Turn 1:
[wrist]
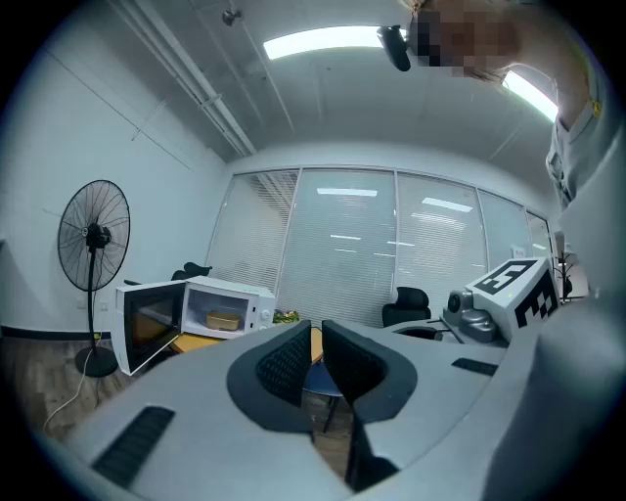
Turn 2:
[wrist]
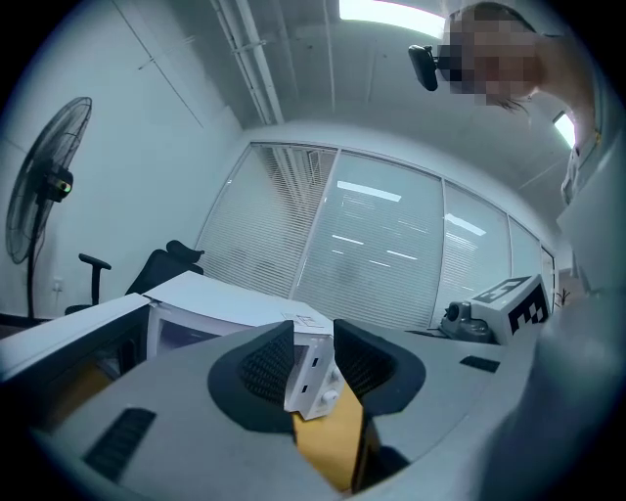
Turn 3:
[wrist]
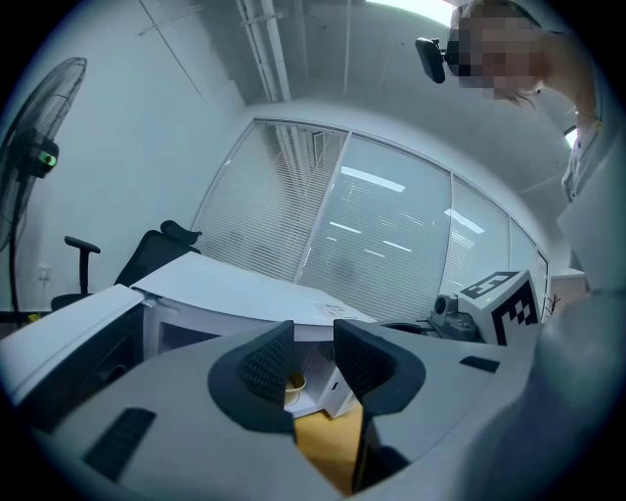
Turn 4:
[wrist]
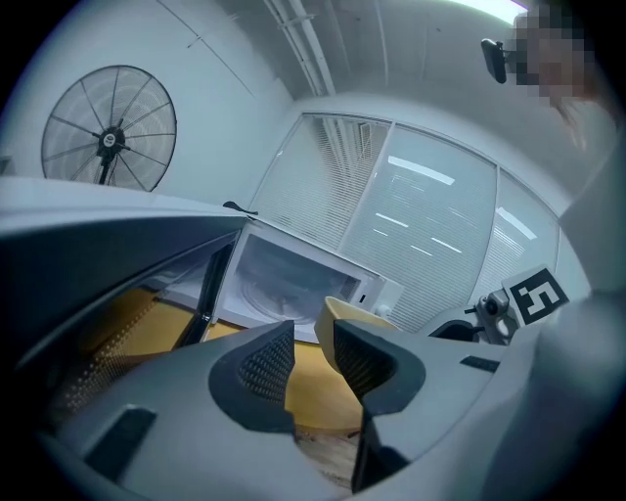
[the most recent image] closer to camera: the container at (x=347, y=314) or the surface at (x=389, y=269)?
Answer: The container at (x=347, y=314).
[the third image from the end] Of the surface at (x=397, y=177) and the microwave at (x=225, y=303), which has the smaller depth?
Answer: The microwave at (x=225, y=303).
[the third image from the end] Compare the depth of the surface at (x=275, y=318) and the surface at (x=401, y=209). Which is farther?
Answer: The surface at (x=401, y=209).
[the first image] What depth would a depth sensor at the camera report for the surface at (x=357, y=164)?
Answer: 1.50 metres.
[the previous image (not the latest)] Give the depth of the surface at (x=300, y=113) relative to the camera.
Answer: 1.24 metres.
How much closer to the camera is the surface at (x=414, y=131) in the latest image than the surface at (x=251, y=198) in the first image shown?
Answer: 0.76 metres.
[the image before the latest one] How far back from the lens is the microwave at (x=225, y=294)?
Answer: 0.18 metres.
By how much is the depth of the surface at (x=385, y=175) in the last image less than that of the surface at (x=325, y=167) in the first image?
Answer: 0.53 metres.
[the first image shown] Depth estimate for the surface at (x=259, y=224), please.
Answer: 1.61 metres.
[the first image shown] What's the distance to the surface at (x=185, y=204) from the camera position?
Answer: 1.46 metres.
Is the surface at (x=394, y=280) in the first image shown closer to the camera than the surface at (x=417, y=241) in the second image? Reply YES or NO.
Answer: NO.
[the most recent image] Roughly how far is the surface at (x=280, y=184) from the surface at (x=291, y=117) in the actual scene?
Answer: 0.98 metres.
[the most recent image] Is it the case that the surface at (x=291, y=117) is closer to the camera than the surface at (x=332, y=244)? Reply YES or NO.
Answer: NO.
